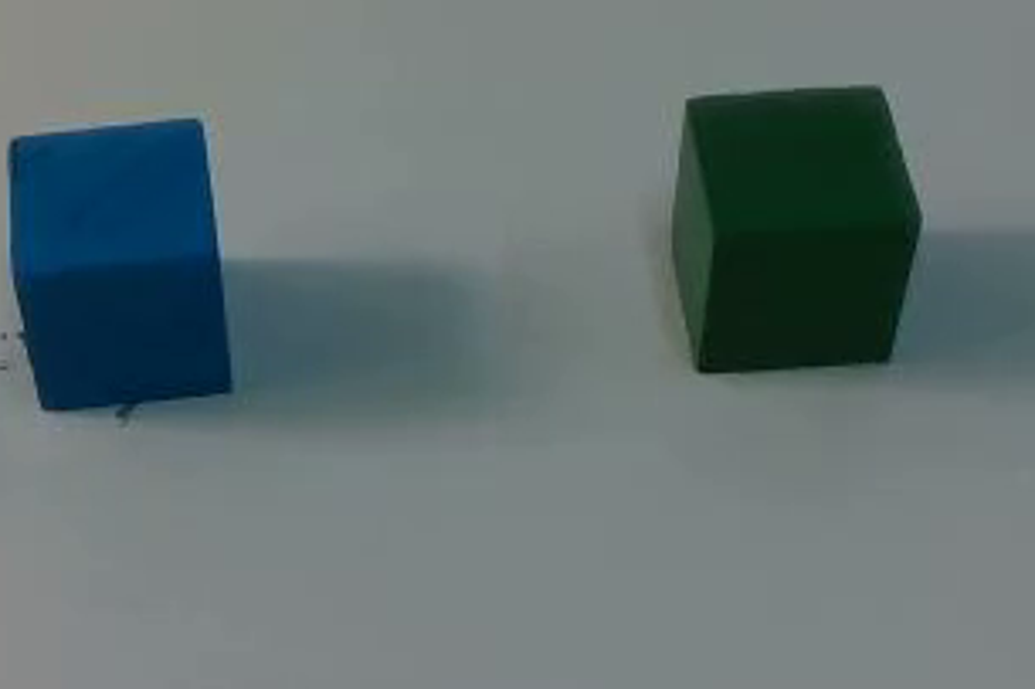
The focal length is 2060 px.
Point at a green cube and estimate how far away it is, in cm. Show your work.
Location: (799, 225)
Opposite edges: (784, 93), (802, 368)
Apparent span = √((802 − 784)² + (368 − 93)²) = 276 px
True span ≈ 6.8 cm
Distance from the camera = focal length × true span / apparent span = 2060 × 6.8 / 276 = 50.8 cm
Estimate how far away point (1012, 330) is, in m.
0.527
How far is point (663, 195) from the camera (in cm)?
56.6
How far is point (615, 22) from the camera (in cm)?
61.5
